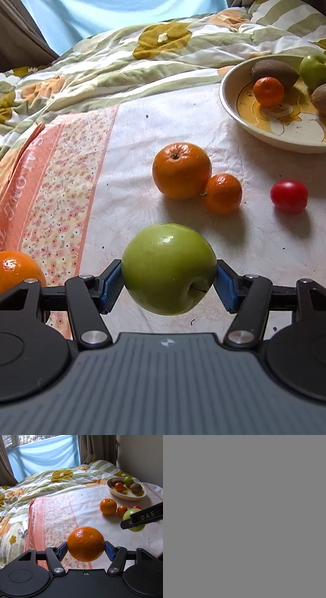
### Estimate the real-world distance between the spot at (83, 538) and the desk seen at (90, 500).
A string stretched from the spot at (83, 538) to the desk seen at (90, 500) would measure 270 millimeters.

### Estimate the real-world distance between the spot at (43, 500) and the spot at (85, 567).
A string stretched from the spot at (43, 500) to the spot at (85, 567) would measure 335 millimeters.

### Estimate the real-world distance between the spot at (106, 515) and the spot at (72, 500).
A string stretched from the spot at (106, 515) to the spot at (72, 500) would measure 156 millimeters.

